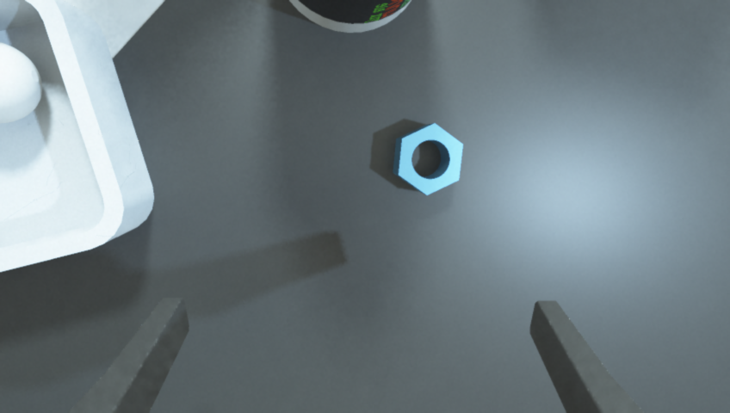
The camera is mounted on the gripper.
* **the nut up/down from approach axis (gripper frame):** Up: 2.1 cm.
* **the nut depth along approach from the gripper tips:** 7.3 cm.
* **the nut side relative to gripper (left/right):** Right.
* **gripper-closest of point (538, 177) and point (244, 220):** Point (244, 220).
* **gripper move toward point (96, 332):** Left: 11.3 cm, down: 4.4 cm, forward: 4.4 cm.
